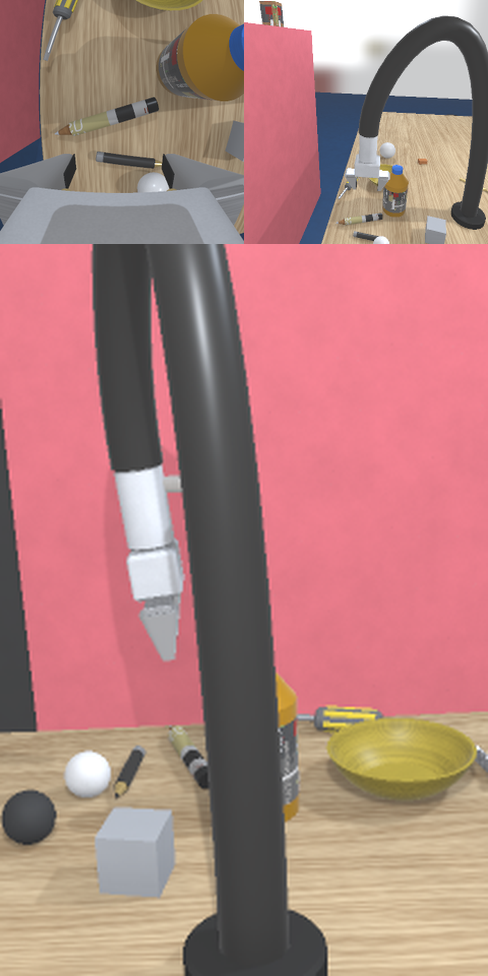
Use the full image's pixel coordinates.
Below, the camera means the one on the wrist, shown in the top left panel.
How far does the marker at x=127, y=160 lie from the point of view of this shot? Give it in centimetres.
22.2cm.
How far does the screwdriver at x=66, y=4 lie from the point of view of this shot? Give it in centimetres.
17.8cm.
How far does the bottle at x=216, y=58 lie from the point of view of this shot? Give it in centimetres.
10.1cm.
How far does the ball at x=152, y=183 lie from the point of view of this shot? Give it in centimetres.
20.6cm.
